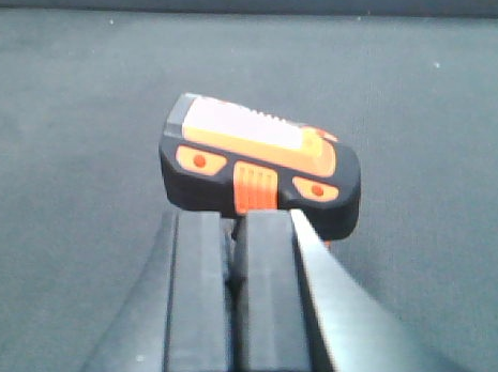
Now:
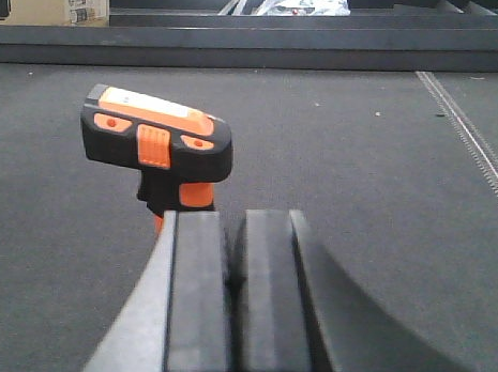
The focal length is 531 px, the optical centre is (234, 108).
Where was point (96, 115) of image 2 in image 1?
[180, 150]
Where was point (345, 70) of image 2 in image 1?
[469, 17]
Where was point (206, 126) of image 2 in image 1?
[326, 160]
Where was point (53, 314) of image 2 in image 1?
hidden
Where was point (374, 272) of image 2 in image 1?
out of view
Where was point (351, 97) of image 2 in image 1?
[480, 56]
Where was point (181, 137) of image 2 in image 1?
[293, 181]
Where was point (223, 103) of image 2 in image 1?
[322, 61]
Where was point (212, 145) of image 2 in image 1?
[337, 193]
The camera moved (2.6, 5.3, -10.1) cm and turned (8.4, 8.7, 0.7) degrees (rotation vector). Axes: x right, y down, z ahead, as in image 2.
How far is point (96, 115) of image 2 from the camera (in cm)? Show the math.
Same point in image 1: (180, 150)
Lens distortion: small
Corrected for the turn = (180, 150) rotated by (-8.4, -8.7, -0.7) degrees = (95, 234)
Disparity in y = 234 − 115 = 119 px
Pixels from centre = 234 − 108 = 126 px
Depth = (focal length × move down − pixels from centre × move ahead) ÷ disparity = (531 × 5.3 − 126 × (-10.1)) ÷ 119 = (2814.3 − (-1272.6)) ÷ 119 = 4086.9 ÷ 119 = 34.3 cm
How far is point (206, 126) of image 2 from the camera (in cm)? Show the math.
Same point in image 1: (326, 160)
Lens distortion: small
Corrected for the turn = (326, 160) rotated by (-8.4, -8.7, -0.7) degrees = (247, 238)
Disparity in y = 238 − 126 = 112 px
Pixels from centre = 238 − 108 = 130 px
Depth = (focal length × move down − pixels from centre × move ahead) ÷ disparity = (531 × 5.3 − 130 × (-10.1)) ÷ 112 = (2814.3 − (-1313)) ÷ 112 = 4127.3 ÷ 112 = 36.9 cm
